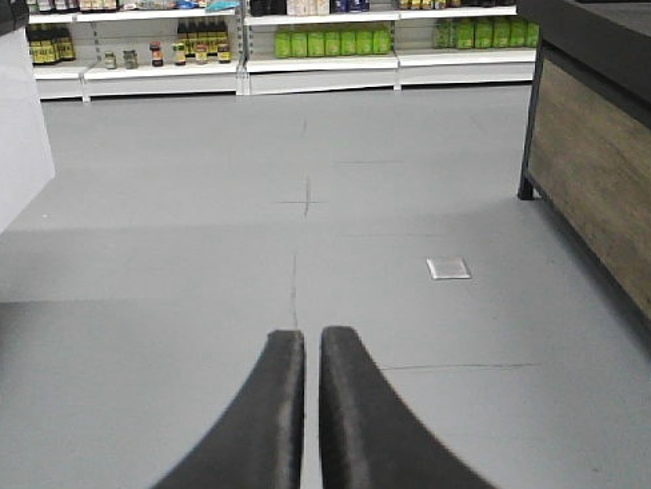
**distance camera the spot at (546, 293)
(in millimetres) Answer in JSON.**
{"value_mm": 1900}

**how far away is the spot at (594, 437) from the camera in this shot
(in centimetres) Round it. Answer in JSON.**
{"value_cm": 140}

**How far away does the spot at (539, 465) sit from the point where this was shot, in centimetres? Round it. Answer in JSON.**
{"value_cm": 135}

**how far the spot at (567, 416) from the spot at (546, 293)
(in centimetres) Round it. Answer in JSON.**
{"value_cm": 51}

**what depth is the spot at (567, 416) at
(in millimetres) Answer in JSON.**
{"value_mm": 1462}

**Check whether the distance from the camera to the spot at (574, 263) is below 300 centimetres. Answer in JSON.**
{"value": true}

